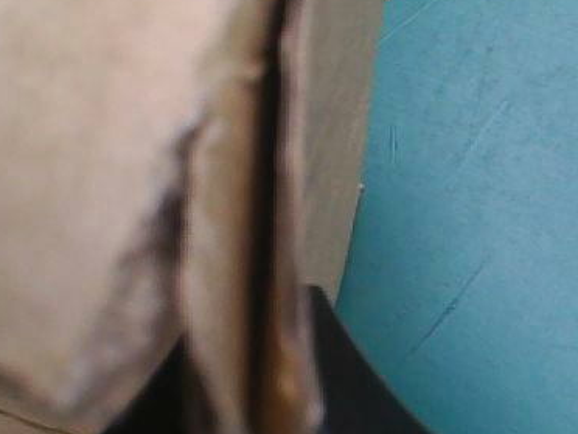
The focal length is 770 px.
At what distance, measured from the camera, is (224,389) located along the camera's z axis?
0.09 metres

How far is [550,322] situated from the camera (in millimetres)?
230

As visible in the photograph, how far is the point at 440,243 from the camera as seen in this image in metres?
0.24

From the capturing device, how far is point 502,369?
0.754 feet

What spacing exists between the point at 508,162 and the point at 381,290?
0.06 metres

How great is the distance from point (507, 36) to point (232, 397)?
0.627 feet

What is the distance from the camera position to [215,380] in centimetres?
9.1

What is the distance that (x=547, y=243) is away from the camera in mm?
234

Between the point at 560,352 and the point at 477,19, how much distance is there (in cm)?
10.5

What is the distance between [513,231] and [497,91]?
4.5 centimetres

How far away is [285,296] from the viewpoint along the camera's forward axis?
0.11m

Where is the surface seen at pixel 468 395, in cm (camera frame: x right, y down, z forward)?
(5.1, 5.1, 23.0)

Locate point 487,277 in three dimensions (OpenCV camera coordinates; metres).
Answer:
(0.059, 0.018, 0.235)

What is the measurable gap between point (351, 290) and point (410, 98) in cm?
6.4

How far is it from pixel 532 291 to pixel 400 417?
158mm

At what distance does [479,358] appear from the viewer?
0.760 feet

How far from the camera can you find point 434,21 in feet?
0.82

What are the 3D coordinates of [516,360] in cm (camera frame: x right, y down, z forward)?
(6.5, 4.0, 23.0)
